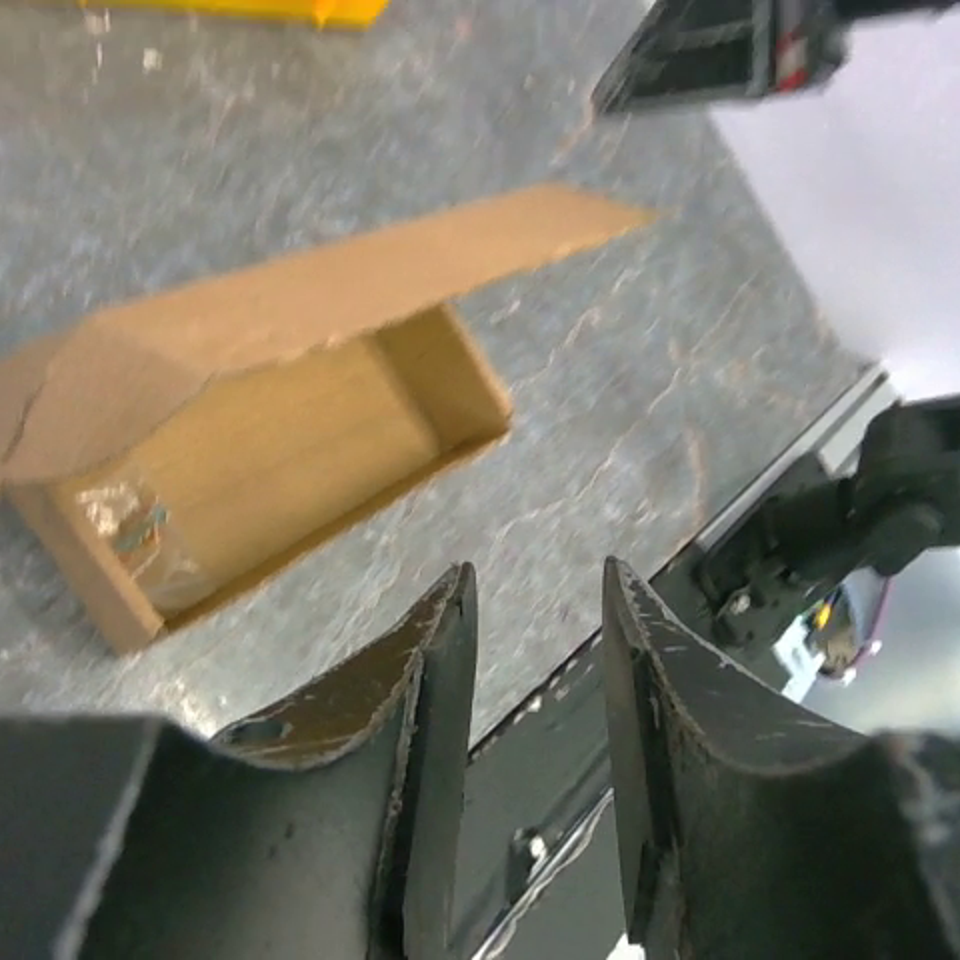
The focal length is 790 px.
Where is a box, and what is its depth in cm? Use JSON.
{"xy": [191, 439], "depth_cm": 31.8}
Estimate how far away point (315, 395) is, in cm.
36.0
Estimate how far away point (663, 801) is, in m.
0.07
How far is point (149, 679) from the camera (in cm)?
28.1
